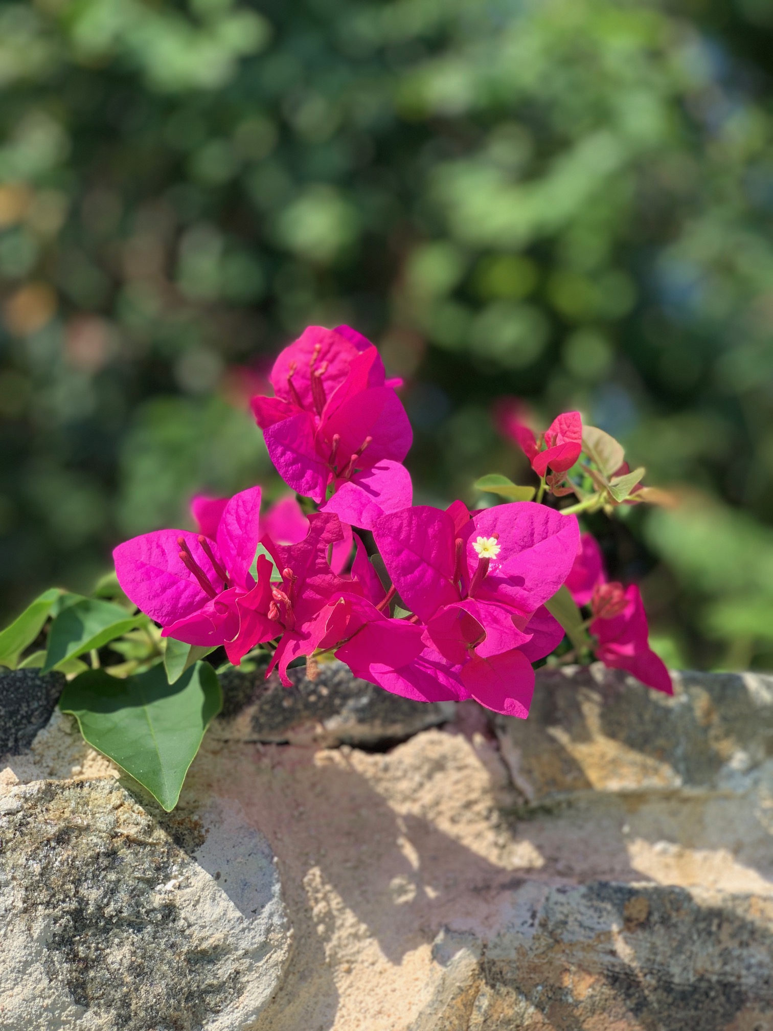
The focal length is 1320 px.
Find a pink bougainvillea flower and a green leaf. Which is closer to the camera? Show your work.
Pink bougainvillea flower: pixel (481, 589), depth ≈ 31.9 cm
Green leaf: pixel (148, 722), depth ≈ 35.3 cm
Compare the depths: 31.9 < 35.3
Answer: pink bougainvillea flower
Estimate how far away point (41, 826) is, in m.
0.337
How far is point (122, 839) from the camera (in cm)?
34.0
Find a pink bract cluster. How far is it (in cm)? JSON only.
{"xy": [423, 553], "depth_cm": 31.6}
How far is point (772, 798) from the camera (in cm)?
42.5
